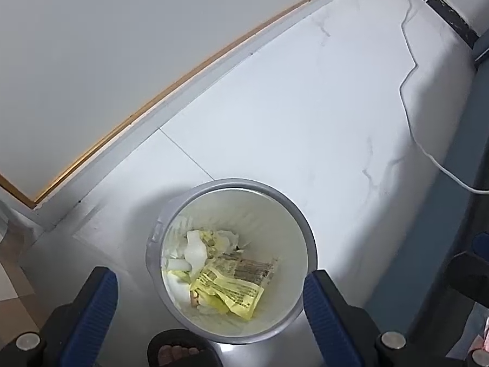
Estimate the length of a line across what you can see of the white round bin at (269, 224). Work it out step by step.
Actual span ≈ 19.3 cm
Edge pixels: (161, 298), (308, 224)
Apparent span = √((308 - 161)² + (298 - 224)²) = 165 px
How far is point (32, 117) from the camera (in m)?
0.32
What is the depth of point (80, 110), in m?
0.39
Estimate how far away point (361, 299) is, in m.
0.61
